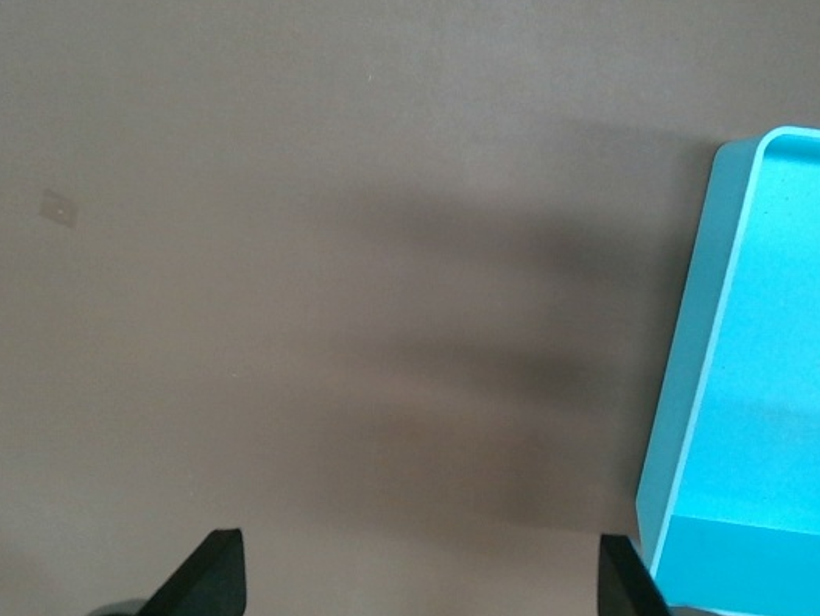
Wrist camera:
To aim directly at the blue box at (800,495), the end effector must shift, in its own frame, down.
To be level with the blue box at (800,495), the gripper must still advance 317 mm.
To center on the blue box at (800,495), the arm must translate right.
